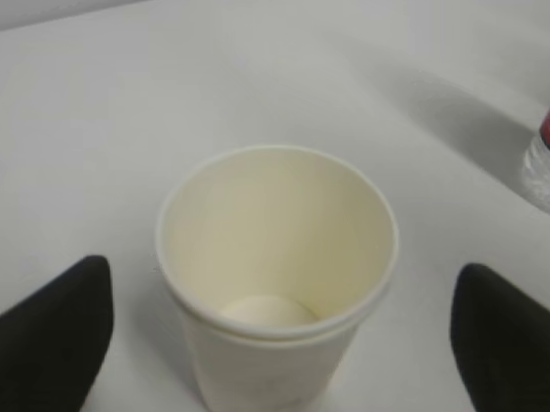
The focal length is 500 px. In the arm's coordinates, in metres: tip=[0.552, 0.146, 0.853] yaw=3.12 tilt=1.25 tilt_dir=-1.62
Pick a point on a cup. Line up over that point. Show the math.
Cup: pixel (268, 282)
Going straight down, the gripper lands at: (281, 320)
Gap right in the image: about 0.000 m
Gap up in the image: about 0.056 m
Image right, in the arm's axes = (cos(yaw), sin(yaw)) = (cos(3.12), sin(3.12)) = (-1.000, 0.022)
Image up, in the arm's axes = (-sin(yaw), cos(yaw)) = (-0.022, -1.000)
Move = gap right * image right + gap up * image up = 0.000 * (-1.000, 0.022) + 0.056 * (-0.022, -1.000) = (-0.001, -0.056) m
Target = tip + move = (0.552, 0.146) + (-0.001, -0.056) = (0.551, 0.090) m
Length of the move = sqrt((-0.001)^2 + (-0.056)^2) = 0.056 m
Lined up to begin with (within 0.02 m)? 0.056 >= 0.02, so no
